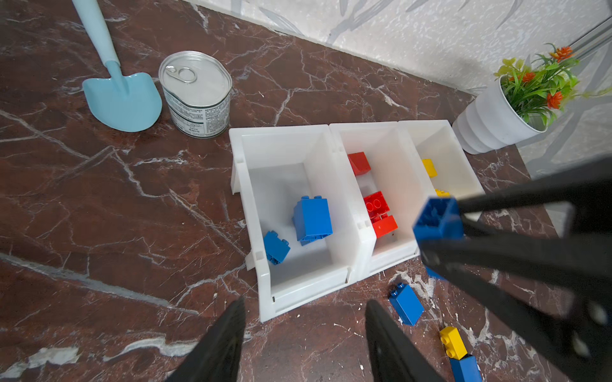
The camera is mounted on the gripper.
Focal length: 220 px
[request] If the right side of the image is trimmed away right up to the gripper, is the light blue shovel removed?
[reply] no
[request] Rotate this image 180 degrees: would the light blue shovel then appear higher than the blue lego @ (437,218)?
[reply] no
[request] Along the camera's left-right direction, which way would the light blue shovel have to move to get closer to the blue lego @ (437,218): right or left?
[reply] right
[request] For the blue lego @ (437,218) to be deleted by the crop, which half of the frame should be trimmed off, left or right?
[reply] right
